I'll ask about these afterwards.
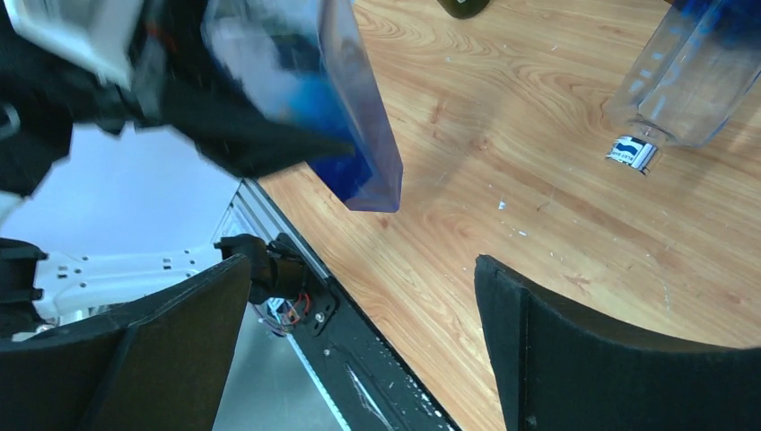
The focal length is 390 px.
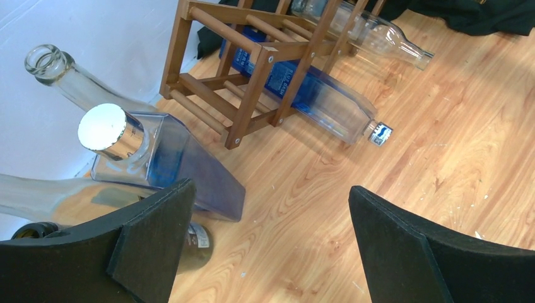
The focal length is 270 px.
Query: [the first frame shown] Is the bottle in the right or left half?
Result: Right
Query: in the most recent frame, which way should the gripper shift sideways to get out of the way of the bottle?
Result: Right
